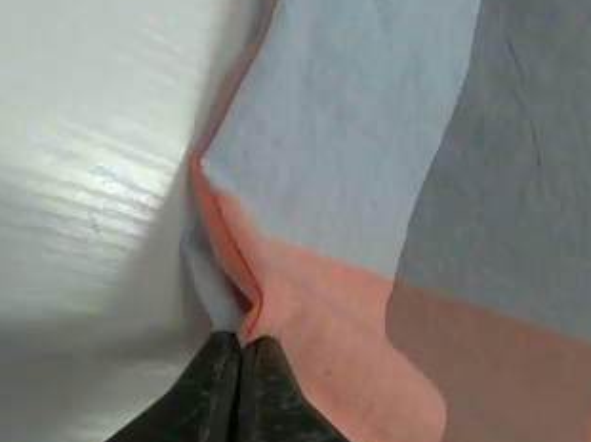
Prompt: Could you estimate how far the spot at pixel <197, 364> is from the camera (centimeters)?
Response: About 12.4 centimeters.

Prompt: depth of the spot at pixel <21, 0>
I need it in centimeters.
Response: About 14.0 centimeters.

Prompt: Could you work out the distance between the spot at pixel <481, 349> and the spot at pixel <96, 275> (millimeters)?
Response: About 113 millimeters.

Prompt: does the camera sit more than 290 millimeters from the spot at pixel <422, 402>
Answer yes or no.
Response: No.

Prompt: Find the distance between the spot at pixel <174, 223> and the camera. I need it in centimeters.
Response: About 15.8 centimeters.

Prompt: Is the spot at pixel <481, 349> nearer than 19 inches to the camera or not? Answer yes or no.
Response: Yes.

